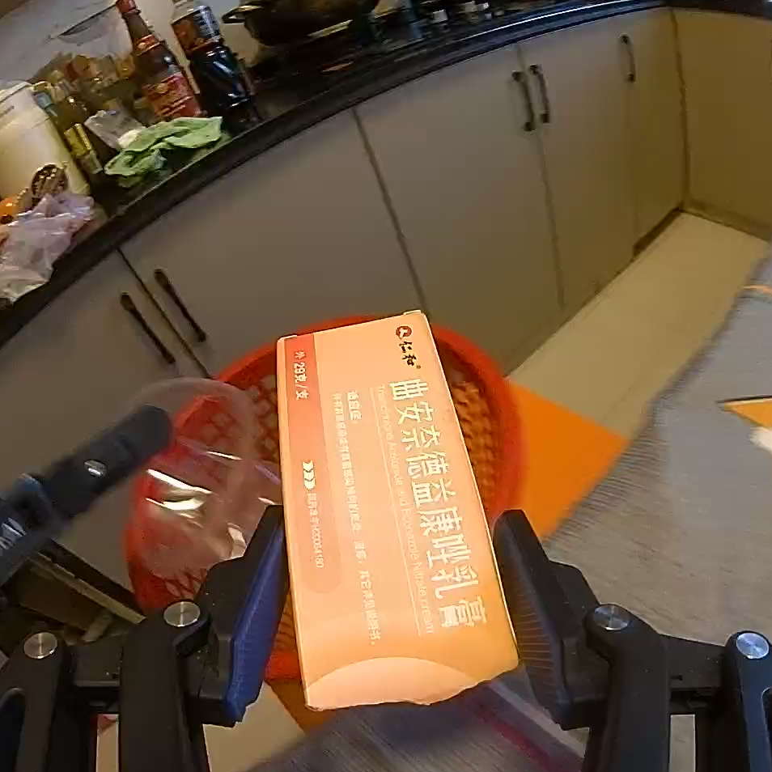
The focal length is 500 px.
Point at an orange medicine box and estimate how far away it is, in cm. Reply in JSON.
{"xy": [398, 595], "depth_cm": 9.9}
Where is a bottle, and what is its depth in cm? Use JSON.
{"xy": [164, 84], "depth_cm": 61.3}
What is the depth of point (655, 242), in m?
1.38
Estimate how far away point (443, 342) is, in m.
0.25
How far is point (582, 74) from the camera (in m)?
0.88
